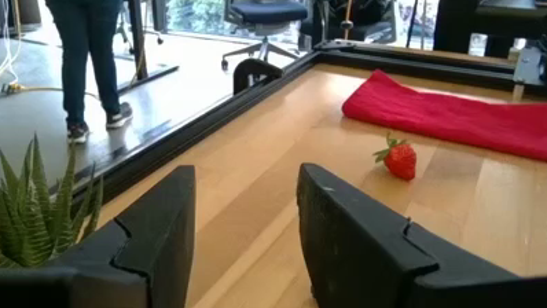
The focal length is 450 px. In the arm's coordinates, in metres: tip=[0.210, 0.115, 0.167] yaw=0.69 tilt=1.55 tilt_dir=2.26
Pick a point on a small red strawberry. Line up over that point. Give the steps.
Small red strawberry: at (399, 156)
Spot straight below the gripper: below the picture
Gap right in the picture: about 0.180 m
Gap up in the picture: about 0.313 m
Picture right, in the arm's axes = (cos(yaw), sin(yaw)) = (cos(0.69), sin(0.69)) = (0.771, 0.637)
Picture up, in the arm's axes = (-sin(yaw), cos(yaw)) = (-0.637, 0.771)
Move = gap right * picture right + gap up * picture up = 0.180 * (0.771, 0.637) + 0.313 * (-0.637, 0.771) = (-0.061, 0.356) m
Goal = tip + move = (0.210, 0.115) + (-0.061, 0.356) = (0.149, 0.471) m
Distance to move = sqrt((-0.061)^2 + 0.356^2) = 0.361 m
Lined up to begin with (within 0.02 m)? 0.361 >= 0.02, so no
